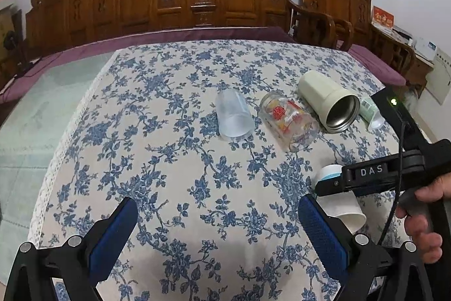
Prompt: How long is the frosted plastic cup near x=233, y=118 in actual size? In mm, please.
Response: About 91 mm

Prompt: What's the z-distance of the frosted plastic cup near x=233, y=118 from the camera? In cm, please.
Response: About 33.6 cm

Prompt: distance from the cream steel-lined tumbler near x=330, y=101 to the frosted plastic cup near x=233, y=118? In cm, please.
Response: About 18.0 cm

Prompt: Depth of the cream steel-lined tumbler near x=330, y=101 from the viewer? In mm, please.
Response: About 319 mm

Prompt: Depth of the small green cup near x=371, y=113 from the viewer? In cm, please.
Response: About 35.9 cm

